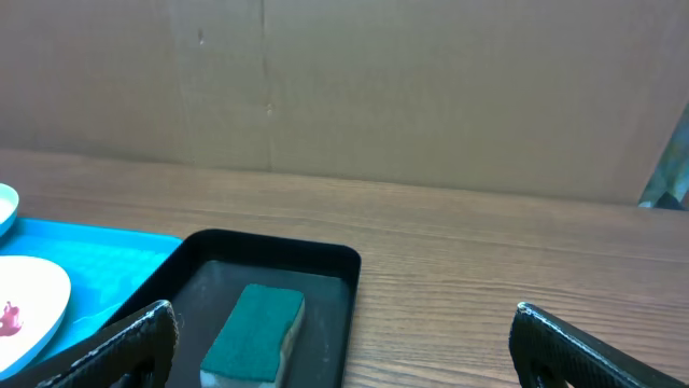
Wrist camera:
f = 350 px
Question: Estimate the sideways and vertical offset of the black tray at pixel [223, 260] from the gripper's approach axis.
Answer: 135mm left; 162mm down

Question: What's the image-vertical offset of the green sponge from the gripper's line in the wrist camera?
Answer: 144mm down

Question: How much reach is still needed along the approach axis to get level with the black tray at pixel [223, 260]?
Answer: 254mm

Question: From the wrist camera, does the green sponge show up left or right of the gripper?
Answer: left

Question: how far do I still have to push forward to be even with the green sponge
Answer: 110mm

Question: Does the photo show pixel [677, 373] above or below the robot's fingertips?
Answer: below

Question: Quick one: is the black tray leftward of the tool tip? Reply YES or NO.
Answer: YES

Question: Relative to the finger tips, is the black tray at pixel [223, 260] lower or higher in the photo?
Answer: higher

